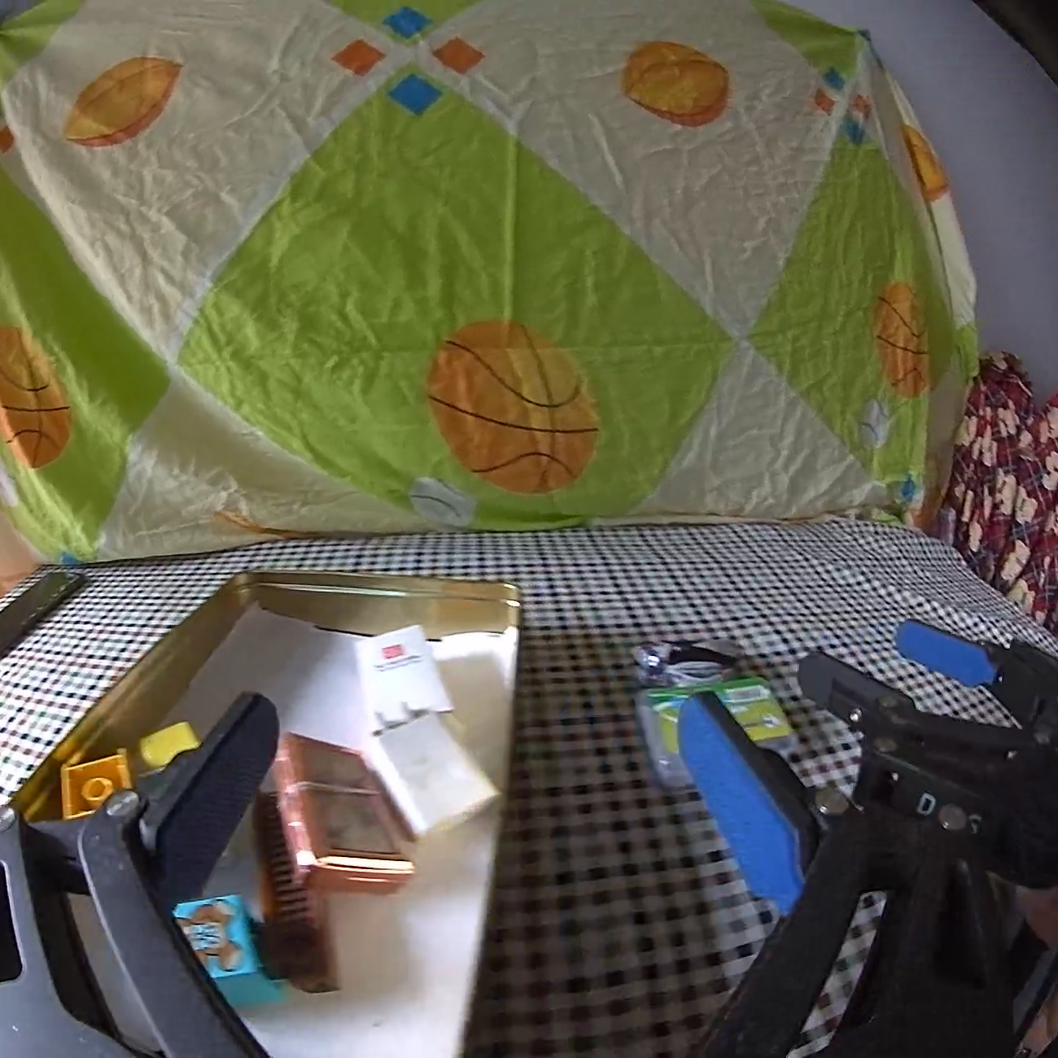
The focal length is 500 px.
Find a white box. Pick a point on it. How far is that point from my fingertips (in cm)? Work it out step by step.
Where the fingertips would meet: pixel (474, 686), depth: about 13.1 cm
White box: pixel (401, 681), depth: about 24.2 cm
Ahead = object depth - fingertip depth = 24.2 - 13.1 = 11.1 cm
Right of the fingertips: about -3.7 cm
Down from the fingertips: about 2.8 cm
Straight-line distance = sqrt(ahead^2 + right^2 + down^2) = sqrt(11.1^2 + (-3.7)^2 + 2.8^2) = 12.0 cm
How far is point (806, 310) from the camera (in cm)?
40.8
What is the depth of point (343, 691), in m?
0.272
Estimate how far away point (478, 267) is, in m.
0.366
